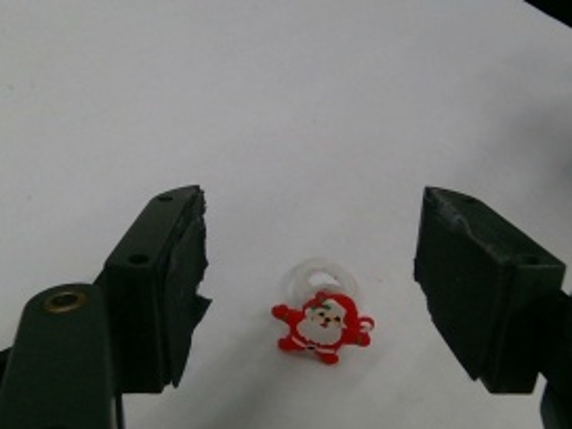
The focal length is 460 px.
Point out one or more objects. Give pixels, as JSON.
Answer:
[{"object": "small red Santa ring", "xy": [322, 320]}]

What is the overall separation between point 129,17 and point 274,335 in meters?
0.167

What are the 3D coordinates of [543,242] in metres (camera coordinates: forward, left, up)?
(0.187, -0.105, -0.012)

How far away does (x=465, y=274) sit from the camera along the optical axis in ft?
0.280

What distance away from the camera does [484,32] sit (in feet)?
0.958

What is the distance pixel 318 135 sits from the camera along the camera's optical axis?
19.5 cm

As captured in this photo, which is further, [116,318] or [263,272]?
[263,272]

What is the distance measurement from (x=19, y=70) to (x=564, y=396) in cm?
20.1

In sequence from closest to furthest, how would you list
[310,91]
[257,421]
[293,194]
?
[257,421]
[293,194]
[310,91]

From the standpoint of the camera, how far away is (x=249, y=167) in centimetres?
17.5

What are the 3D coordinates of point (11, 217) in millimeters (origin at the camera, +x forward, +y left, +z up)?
(139, 85, -1)

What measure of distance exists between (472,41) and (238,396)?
254mm

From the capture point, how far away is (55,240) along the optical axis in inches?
5.43

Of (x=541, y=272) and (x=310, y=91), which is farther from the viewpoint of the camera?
(x=310, y=91)

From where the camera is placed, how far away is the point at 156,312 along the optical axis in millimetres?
73

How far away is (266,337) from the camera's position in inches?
5.31

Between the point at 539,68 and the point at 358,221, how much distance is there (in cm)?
19.1

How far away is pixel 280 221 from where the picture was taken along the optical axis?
0.532ft
